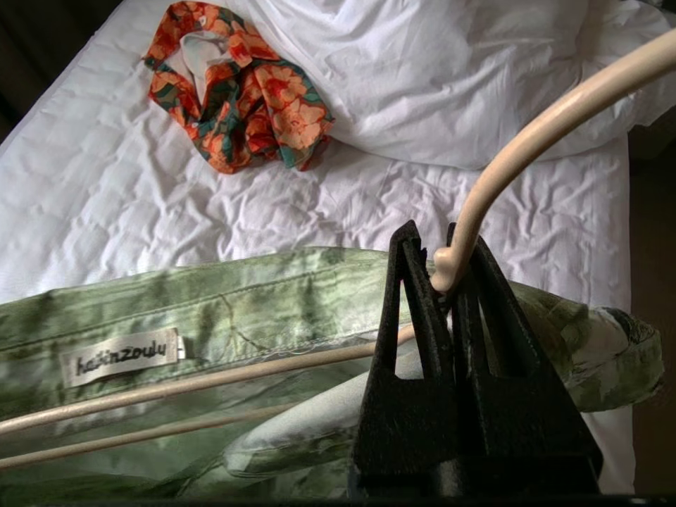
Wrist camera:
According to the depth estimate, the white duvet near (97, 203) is 771 millimeters from the camera.
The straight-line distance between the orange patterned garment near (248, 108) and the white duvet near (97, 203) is 305 millimeters.
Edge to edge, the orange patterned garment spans 221 millimeters.
